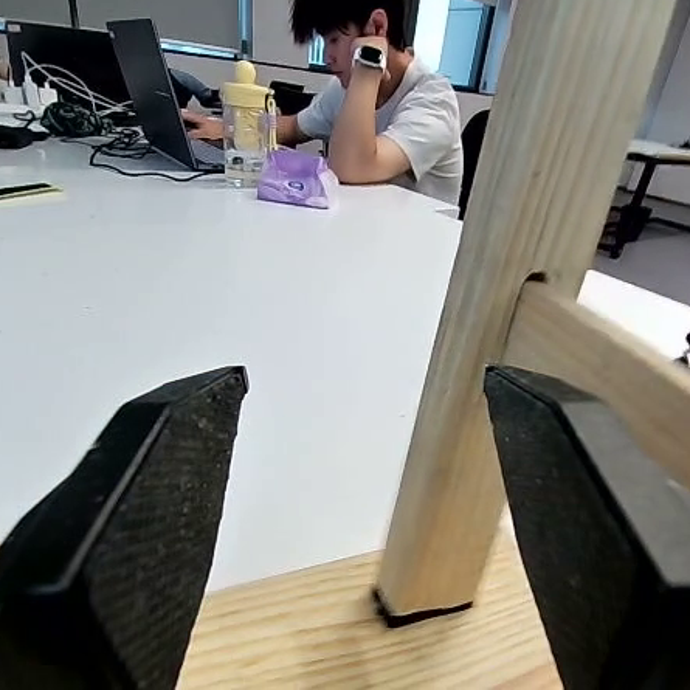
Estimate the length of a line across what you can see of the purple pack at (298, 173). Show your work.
Actual size ≈ 7.6 cm
Opposite edges: (294, 203), (302, 154)
Apparent size = √((302 − 294)² + (203 − 154)²) = 50 px
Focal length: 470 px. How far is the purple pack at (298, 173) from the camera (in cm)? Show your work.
Distance from the camera = focal length × actual size ÷ apparent size = 470 × 7.6 ÷ 50 = 71.4 cm
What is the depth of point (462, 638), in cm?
15.8
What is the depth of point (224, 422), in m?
0.091
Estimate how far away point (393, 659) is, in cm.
14.9
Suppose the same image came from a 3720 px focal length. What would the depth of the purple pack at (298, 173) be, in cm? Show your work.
Distance from the camera = focal length × actual size ÷ apparent size = 3720 × 7.6 ÷ 50 = 565.4 cm
